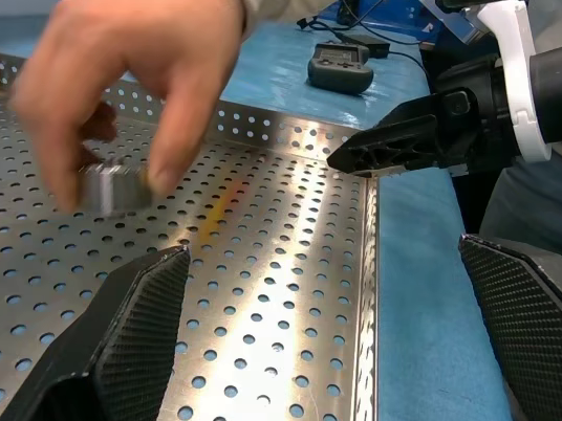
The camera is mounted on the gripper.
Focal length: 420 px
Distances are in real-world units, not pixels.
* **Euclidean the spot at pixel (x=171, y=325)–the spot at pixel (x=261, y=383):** 98mm
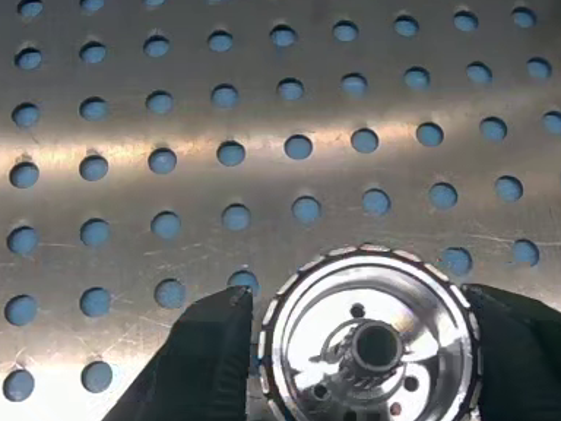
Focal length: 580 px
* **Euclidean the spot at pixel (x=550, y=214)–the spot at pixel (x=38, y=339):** 140mm
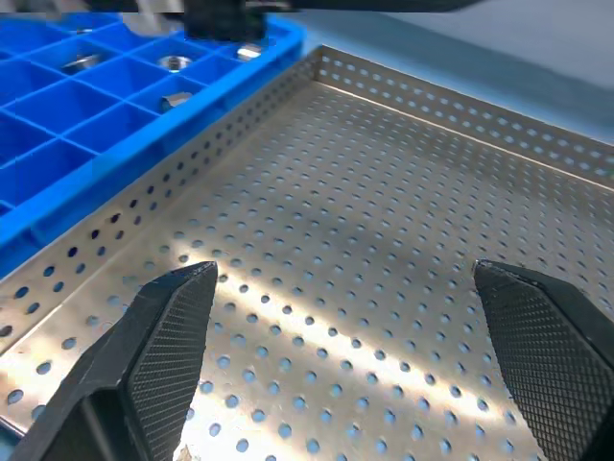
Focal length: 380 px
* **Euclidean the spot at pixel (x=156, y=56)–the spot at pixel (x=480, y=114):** 341mm
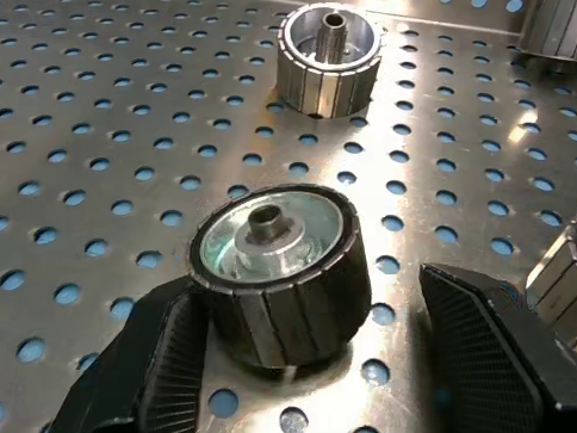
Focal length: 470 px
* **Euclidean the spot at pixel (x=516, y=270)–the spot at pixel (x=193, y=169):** 99mm
